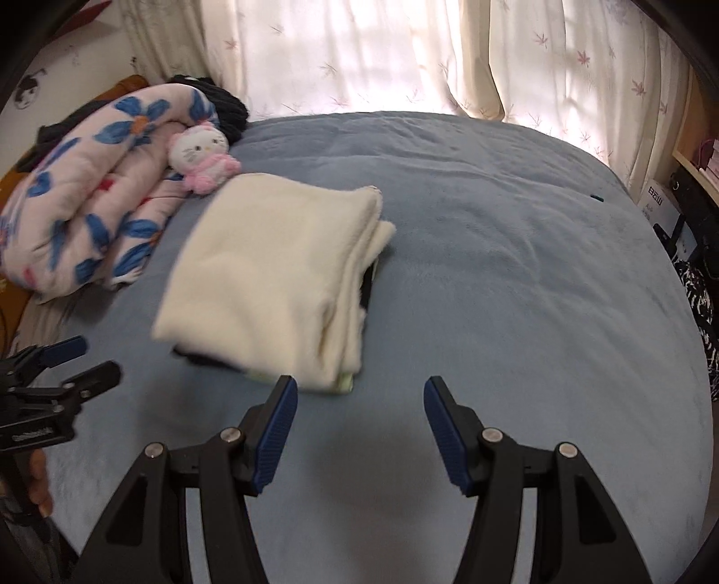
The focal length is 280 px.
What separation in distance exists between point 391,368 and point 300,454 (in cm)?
12.7

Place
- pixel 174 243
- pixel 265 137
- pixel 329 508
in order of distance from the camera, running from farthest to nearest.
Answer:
pixel 265 137 → pixel 174 243 → pixel 329 508

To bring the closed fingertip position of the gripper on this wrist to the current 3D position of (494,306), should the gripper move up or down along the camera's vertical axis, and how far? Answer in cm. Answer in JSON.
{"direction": "up", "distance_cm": 4.0}

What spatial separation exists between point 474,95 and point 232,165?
3.123 ft

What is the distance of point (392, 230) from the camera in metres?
0.35

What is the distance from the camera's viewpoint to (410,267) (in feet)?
1.17

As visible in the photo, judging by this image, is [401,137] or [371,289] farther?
[401,137]

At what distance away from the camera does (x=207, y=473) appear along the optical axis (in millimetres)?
63

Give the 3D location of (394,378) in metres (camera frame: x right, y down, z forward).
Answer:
(0.034, 0.071, 0.271)

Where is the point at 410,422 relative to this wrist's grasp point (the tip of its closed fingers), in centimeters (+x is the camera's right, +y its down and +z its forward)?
(4.6, 7.1, 11.4)

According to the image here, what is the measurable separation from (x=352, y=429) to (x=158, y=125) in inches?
27.08

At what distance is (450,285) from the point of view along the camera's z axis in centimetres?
33.5

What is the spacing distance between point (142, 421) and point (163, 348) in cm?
10.7

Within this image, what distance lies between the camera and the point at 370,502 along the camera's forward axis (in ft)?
0.64

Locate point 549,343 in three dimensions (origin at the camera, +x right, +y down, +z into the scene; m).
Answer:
(0.228, 0.042, 0.273)

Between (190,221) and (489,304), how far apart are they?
1.883 feet

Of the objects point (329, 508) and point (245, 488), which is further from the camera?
point (329, 508)

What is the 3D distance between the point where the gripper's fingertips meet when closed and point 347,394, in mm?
145

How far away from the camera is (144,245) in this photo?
1.399ft

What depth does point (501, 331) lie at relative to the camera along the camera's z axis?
0.956 feet

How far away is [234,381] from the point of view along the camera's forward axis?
276mm

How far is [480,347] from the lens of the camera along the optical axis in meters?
0.28

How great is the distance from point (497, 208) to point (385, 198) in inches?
7.91

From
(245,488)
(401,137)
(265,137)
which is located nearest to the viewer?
(245,488)

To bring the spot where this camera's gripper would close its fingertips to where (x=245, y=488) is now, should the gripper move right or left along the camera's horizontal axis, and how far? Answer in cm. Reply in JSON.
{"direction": "left", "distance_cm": 3.7}

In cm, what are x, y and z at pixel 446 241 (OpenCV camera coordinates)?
(12.5, -9.8, 37.7)

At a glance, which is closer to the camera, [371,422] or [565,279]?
[371,422]
